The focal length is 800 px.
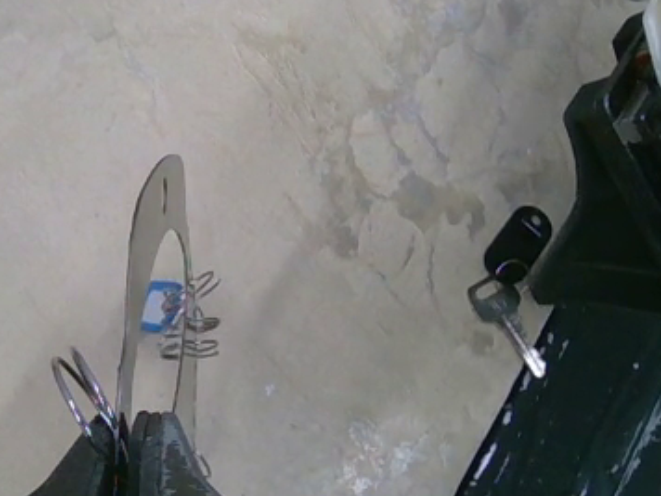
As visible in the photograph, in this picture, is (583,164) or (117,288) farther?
(117,288)

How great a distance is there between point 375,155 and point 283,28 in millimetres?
79

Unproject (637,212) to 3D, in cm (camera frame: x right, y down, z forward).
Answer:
(10.9, -1.2, 31.6)

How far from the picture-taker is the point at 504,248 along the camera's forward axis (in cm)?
41.2

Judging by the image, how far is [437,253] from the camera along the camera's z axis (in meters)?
0.402

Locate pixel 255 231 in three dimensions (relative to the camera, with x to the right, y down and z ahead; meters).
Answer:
(-0.036, -0.008, 0.372)

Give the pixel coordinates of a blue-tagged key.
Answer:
[164, 303]

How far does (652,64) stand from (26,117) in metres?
0.250

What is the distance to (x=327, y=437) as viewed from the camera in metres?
0.356

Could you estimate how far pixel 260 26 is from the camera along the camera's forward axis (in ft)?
1.331

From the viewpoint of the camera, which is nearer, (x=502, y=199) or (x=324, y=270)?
(x=324, y=270)

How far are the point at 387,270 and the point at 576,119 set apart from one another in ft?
0.384

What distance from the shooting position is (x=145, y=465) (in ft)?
0.361

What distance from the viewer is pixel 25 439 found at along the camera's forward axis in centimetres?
30.9

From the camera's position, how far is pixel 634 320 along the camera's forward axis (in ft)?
1.394

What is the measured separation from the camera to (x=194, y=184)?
368 millimetres

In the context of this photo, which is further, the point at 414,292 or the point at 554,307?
the point at 554,307

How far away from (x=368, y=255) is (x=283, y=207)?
47mm
